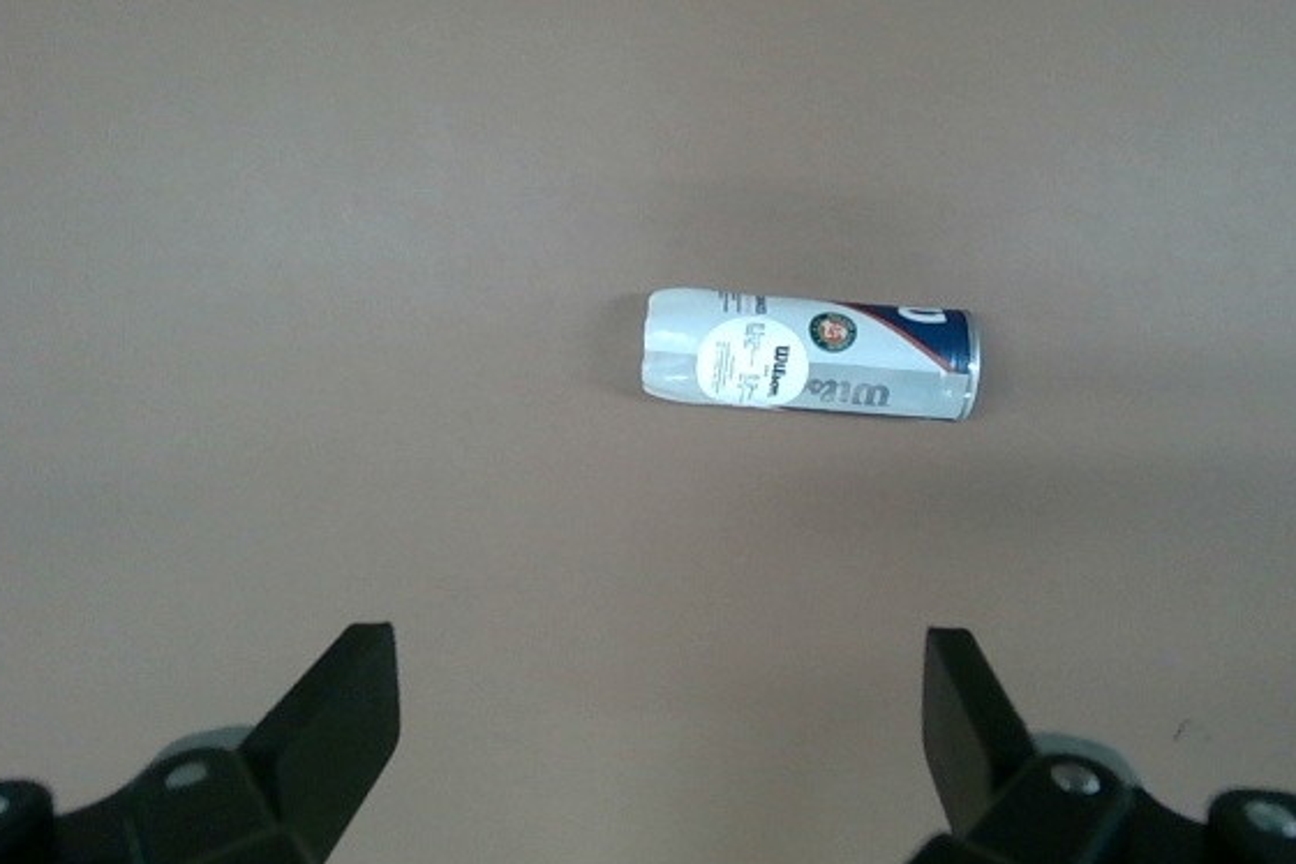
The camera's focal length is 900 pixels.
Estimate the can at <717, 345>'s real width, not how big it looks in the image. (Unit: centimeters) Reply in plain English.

Measured across, the can at <717, 345> comes to 7.0 centimeters.

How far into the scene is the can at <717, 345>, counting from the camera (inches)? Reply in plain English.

The can at <717, 345> is at a depth of 22.1 inches.

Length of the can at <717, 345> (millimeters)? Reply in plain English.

End to end, the can at <717, 345> spans about 210 millimeters.

